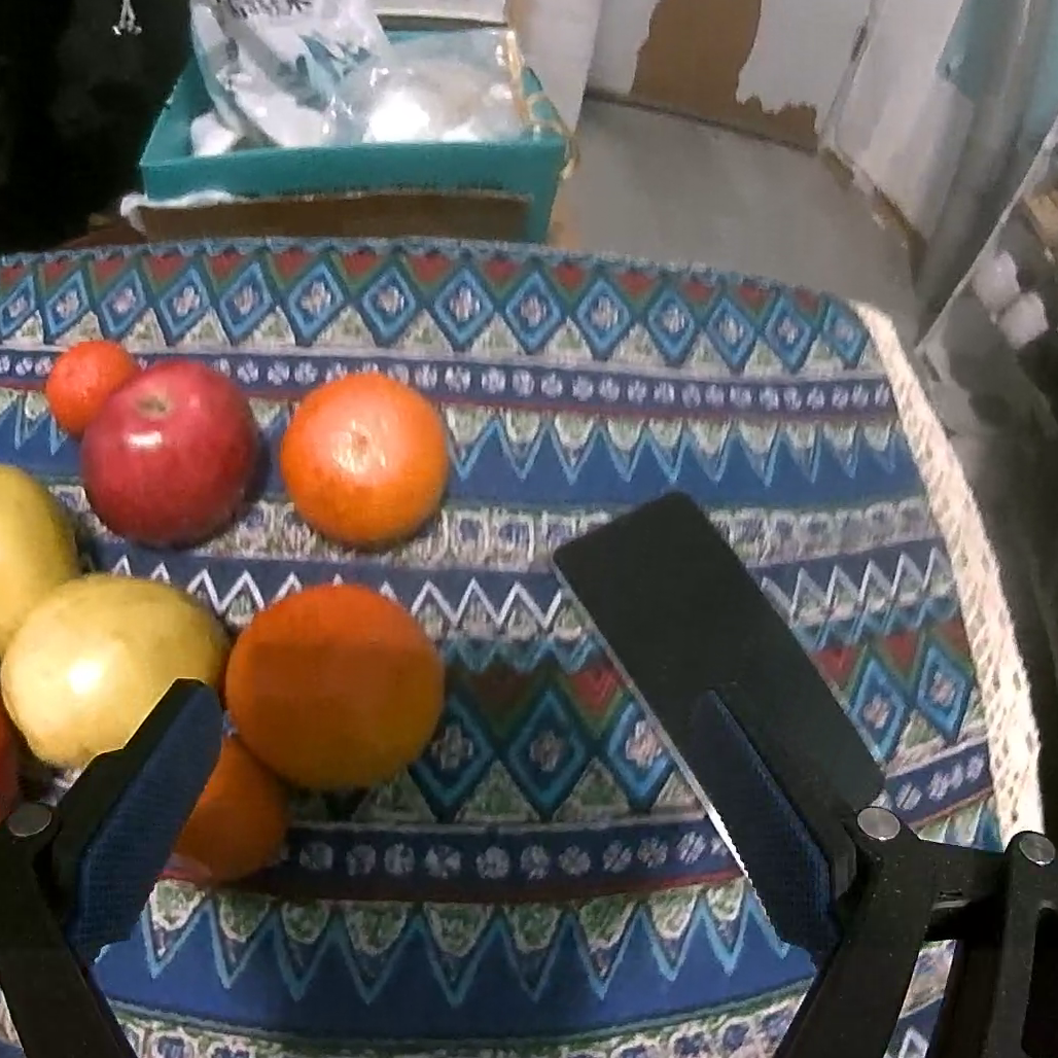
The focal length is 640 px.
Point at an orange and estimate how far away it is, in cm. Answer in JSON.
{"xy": [332, 678], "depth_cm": 17.2}
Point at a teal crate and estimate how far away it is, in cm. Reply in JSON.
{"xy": [522, 167], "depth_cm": 45.8}
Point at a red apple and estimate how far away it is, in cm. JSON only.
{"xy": [167, 455], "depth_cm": 20.5}
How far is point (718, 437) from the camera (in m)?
0.289
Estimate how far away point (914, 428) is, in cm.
27.6
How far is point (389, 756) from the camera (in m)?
0.173
